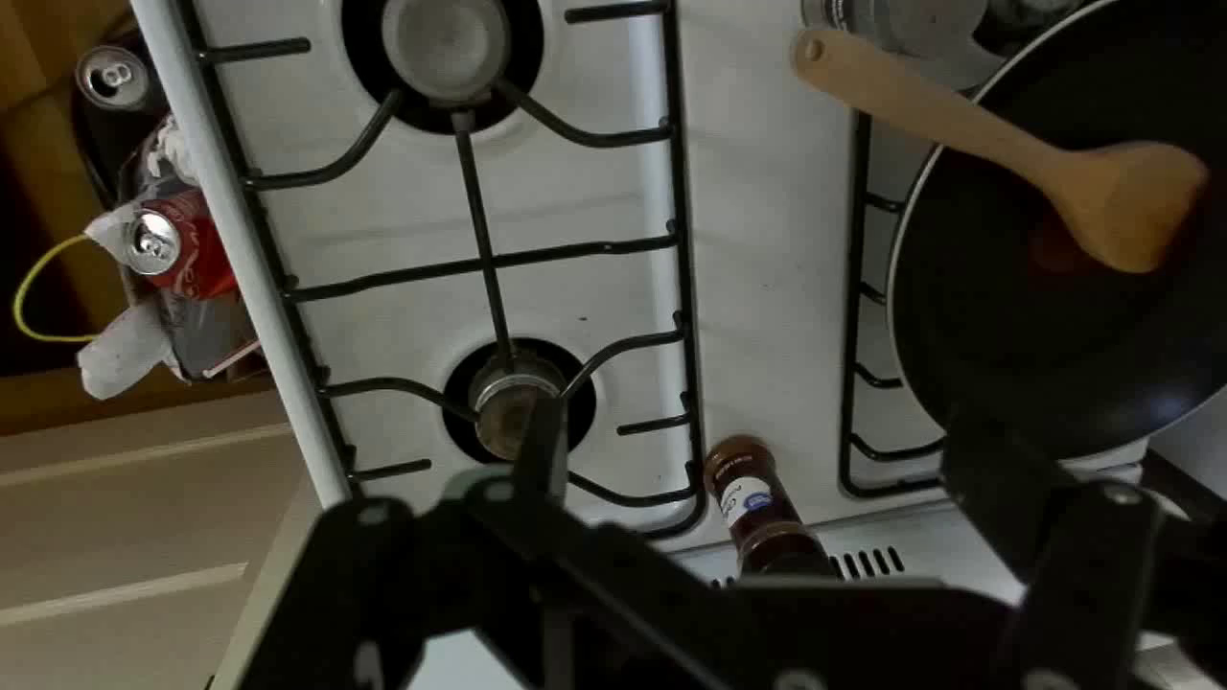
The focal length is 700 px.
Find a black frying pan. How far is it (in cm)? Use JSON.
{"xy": [1036, 355], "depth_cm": 44.5}
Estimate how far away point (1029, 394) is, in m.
0.448
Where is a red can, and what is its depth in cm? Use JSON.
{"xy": [196, 253], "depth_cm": 57.2}
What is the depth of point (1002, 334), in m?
0.432
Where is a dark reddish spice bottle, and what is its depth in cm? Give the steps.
Pixel: (752, 499)
Edge pixels: (730, 534), (791, 501)
Size in pixels = sqrt((791 - 730)^2 + (534 - 501)^2) = 69 px
Physical size ≈ 4.2 cm
Depth = focal length * physical size / size in pixels = 700 * 4.2 / 69 = 42.6 cm
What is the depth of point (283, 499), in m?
0.995
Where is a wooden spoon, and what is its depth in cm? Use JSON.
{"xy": [1121, 207], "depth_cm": 37.3}
